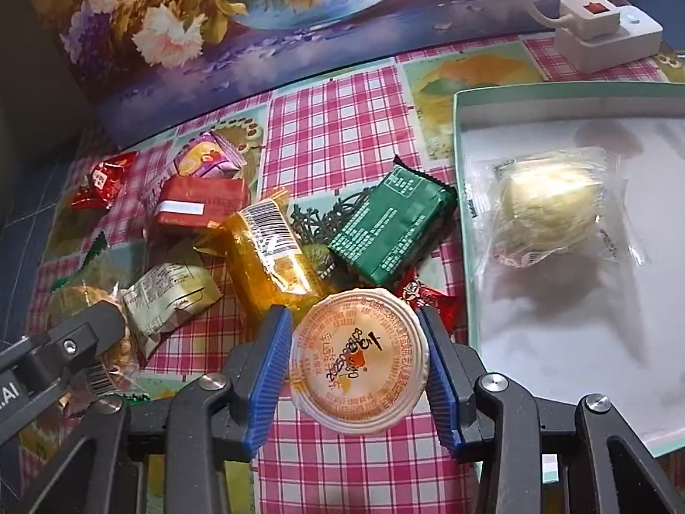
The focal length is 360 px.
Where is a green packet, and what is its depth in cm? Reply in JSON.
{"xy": [405, 211], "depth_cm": 20.3}
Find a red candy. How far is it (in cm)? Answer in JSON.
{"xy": [100, 190], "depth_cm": 31.3}
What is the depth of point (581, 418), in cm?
6.1
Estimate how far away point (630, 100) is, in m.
0.196
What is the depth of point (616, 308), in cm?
15.7
